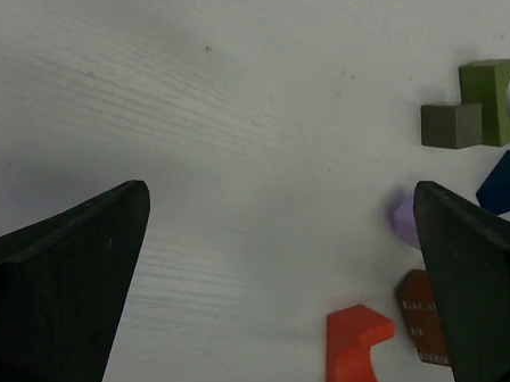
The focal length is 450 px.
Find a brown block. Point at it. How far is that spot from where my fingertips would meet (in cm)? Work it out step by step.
Where the fingertips would meet: pixel (276, 212), depth ≈ 14.8 cm
Brown block: pixel (418, 316), depth ≈ 29.6 cm
Forward = object depth − fingertip depth = 29.6 − 14.8 = 14.8 cm
Right of the fingertips ≈ 8.7 cm
Down from the fingertips ≈ 9.5 cm
Straight-line distance = √(forward² + right² + down²) = √(14.8² + 8.7² + 9.5²) = 19.6 cm
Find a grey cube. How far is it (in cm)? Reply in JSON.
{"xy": [451, 124], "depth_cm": 28.9}
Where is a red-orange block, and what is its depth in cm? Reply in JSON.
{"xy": [356, 370], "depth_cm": 25.8}
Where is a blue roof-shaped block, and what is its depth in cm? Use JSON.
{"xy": [503, 184], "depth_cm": 33.9}
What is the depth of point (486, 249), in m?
0.086
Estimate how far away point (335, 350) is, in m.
0.262
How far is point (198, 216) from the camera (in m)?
0.219
